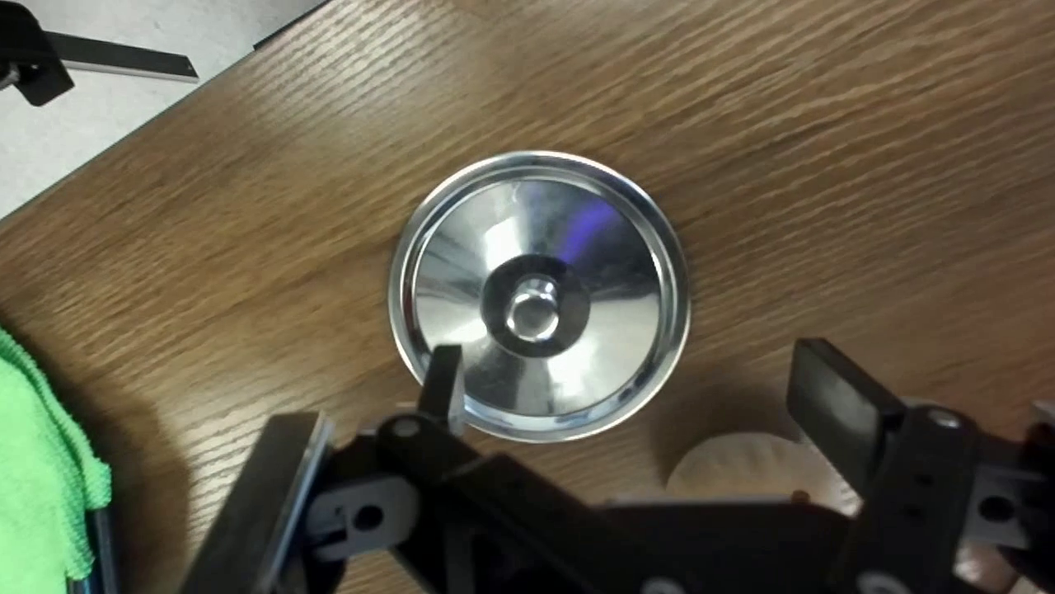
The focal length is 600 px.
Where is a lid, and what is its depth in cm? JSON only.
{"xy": [540, 281], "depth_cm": 19.6}
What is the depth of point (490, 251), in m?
0.196
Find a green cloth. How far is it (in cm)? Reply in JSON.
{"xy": [53, 473], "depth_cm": 22.2}
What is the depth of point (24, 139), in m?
1.024
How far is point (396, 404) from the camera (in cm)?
21.9
